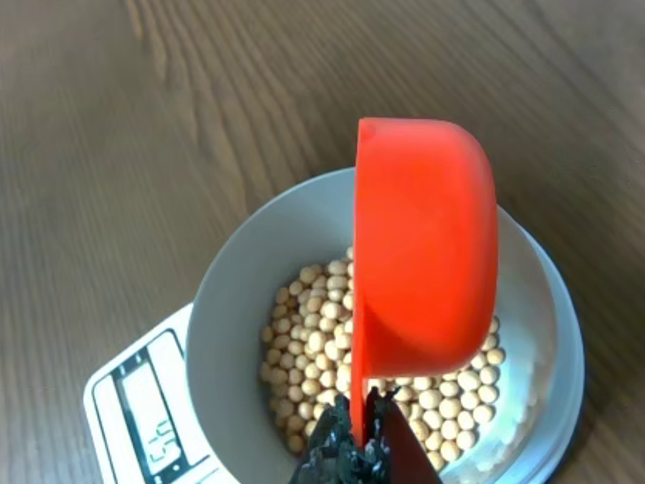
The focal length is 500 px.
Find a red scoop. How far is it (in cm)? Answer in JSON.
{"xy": [424, 189], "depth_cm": 9.6}
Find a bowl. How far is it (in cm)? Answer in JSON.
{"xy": [294, 235], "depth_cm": 20.1}
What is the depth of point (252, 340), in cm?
20.2
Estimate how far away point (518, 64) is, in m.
0.295
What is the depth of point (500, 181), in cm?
26.4
